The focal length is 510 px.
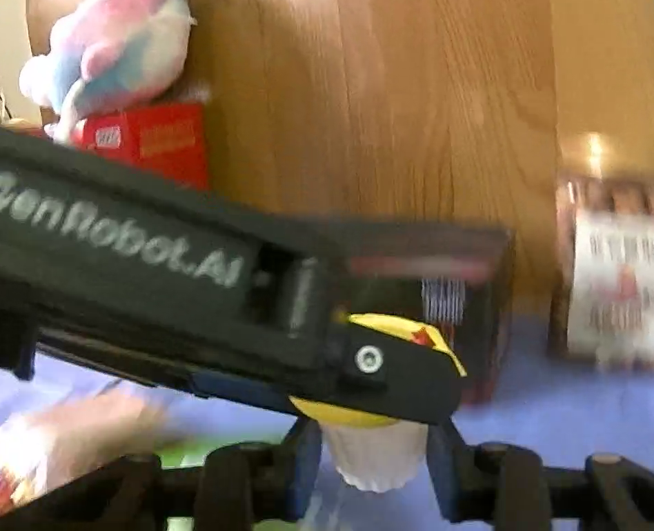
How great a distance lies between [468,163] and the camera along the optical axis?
1.356ft

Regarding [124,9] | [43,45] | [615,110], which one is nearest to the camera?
[615,110]

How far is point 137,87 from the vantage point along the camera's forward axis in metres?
0.413

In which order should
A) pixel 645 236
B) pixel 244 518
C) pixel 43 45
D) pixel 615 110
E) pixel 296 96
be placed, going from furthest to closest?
pixel 43 45, pixel 296 96, pixel 615 110, pixel 645 236, pixel 244 518

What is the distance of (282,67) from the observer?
457mm

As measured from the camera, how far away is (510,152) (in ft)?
1.293

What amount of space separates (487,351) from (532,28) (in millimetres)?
256

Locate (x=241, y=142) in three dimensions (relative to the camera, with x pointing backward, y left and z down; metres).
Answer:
(-0.504, 0.086, -0.124)

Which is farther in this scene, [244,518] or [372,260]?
[372,260]

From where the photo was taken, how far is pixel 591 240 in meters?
0.294

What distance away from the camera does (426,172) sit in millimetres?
432

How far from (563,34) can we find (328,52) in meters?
0.202

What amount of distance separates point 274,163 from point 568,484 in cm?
44.9

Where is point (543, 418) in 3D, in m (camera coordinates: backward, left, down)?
(-0.256, -0.118, 0.083)

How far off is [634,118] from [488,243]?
0.171m

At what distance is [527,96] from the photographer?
14.62 inches

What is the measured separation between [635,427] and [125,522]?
26.2 centimetres

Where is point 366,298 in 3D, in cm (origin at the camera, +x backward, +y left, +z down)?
(-29.5, -2.3, 1.9)

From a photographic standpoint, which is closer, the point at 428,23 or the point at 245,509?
the point at 245,509

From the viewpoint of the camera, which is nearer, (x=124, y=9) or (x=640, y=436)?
(x=640, y=436)

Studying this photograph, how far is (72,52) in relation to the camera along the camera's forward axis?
1.267ft

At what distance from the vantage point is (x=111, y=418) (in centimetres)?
22.0

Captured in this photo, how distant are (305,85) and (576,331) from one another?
31.3 cm
